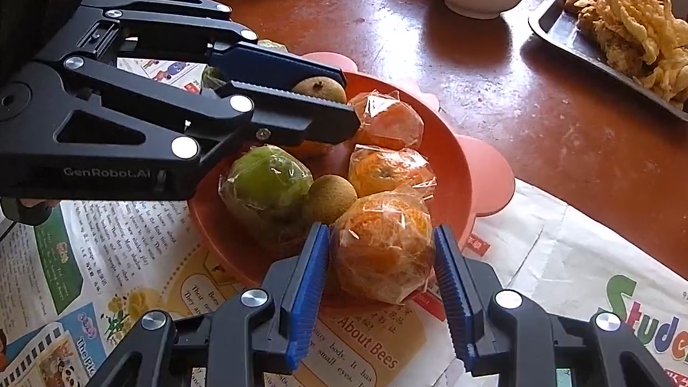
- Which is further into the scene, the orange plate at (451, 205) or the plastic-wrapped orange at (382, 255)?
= orange plate
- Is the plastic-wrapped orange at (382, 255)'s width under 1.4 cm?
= No.
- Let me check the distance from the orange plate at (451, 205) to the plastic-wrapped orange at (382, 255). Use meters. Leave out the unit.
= 0.057
